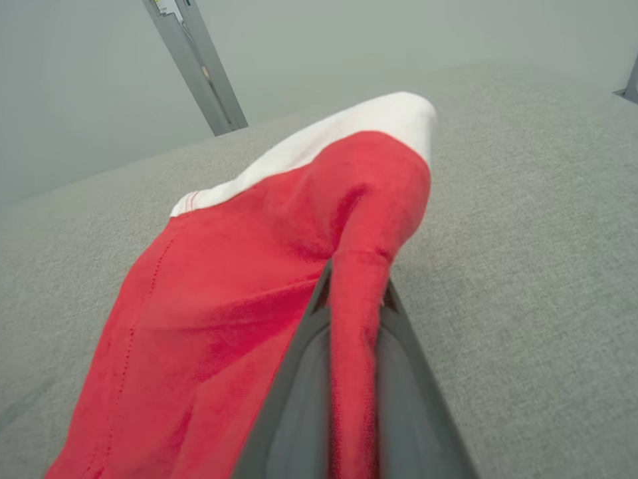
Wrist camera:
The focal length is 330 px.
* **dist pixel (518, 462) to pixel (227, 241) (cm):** 14.9
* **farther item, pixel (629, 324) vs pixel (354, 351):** pixel (629, 324)
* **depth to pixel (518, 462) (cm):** 12.5
